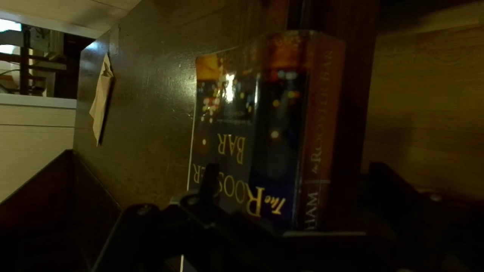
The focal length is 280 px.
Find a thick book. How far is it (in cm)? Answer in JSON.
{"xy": [269, 80], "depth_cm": 15.1}
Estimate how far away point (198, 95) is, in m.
0.214
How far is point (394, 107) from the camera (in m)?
0.918
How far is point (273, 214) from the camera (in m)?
0.148
